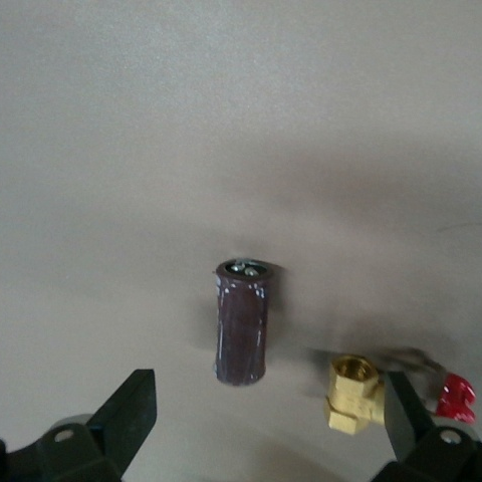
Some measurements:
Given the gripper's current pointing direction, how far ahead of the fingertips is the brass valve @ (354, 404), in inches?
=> 1.6 in
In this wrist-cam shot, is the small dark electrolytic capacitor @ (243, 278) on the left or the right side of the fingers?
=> left
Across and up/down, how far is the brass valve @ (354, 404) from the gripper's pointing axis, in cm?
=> right by 4.3 cm, down by 2.6 cm
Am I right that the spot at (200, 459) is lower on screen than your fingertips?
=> yes
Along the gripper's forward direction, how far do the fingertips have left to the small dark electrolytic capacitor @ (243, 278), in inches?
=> 1.2 in
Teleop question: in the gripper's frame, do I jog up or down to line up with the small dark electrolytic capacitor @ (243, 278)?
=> up
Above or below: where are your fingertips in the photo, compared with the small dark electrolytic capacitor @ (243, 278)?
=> below
